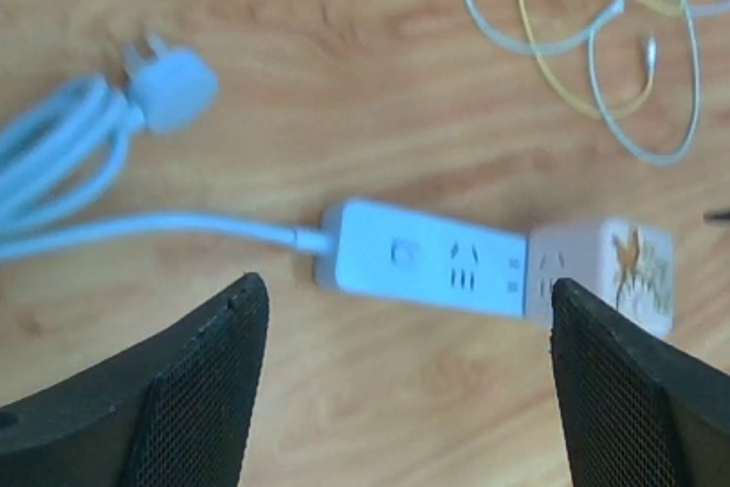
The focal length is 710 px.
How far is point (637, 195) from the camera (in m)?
0.497
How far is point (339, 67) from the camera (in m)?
0.370
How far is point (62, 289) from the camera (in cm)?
28.3
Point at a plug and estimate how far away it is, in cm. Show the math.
Location: (173, 85)
Edges: (133, 102), (199, 59)
Size in the image = √((199 - 133)² + (102 - 59)²) = 79 px
Physical size ≈ 3.2 cm
Distance from the camera = focal length × physical size / size in the image = 710 × 3.2 / 79 = 28.8 cm
